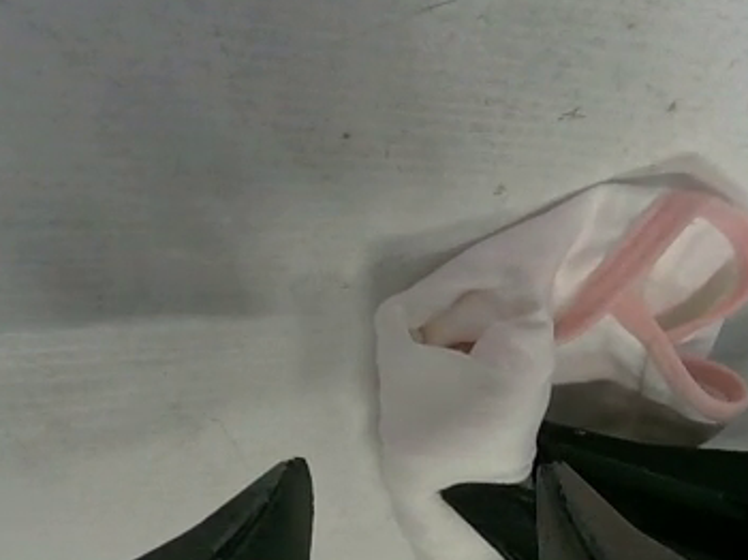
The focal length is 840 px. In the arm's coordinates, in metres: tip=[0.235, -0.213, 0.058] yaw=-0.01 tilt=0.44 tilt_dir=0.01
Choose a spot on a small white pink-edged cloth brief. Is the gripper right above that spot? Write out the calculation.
Small white pink-edged cloth brief: at (590, 306)
Going straight down, the gripper lands at: (340, 306)
Gap right in the image ~ 0.056 m
Gap up in the image ~ -0.014 m
Image right, in the arm's axes = (cos(yaw), sin(yaw)) = (cos(-0.01), sin(-0.01)) = (1.000, -0.010)
Image up, in the arm's axes = (-sin(yaw), cos(yaw)) = (0.010, 1.000)
Move = gap right * image right + gap up * image up = 0.056 * (1.000, -0.010) + (-0.014) * (0.010, 1.000) = (0.056, -0.015) m
Goal = tip + move = (0.235, -0.213) + (0.056, -0.015) = (0.291, -0.228) m
Length of the move = sqrt(0.056**2 + (-0.015)**2) = 0.058 m
Lined up (within 0.02 m)? 0.058 >= 0.02, so no
